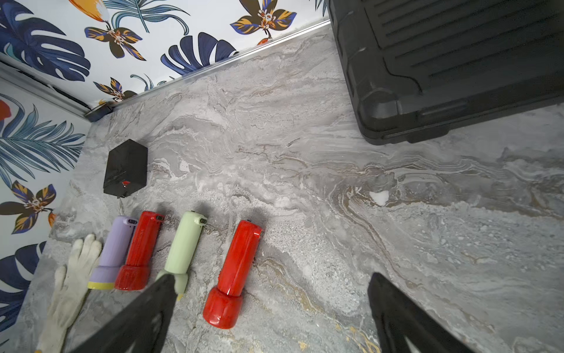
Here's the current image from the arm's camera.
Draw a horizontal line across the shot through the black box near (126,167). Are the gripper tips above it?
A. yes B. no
B.
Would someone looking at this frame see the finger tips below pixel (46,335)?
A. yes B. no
B.
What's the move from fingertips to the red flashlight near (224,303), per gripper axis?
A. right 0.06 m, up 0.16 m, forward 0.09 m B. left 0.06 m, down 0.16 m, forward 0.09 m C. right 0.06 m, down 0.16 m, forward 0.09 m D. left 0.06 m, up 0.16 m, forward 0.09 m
B.
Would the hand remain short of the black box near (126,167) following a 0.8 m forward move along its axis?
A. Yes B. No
B.
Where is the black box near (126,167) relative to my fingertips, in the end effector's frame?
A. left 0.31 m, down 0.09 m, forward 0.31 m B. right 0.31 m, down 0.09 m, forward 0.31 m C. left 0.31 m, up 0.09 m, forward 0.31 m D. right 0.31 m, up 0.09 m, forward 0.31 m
A.
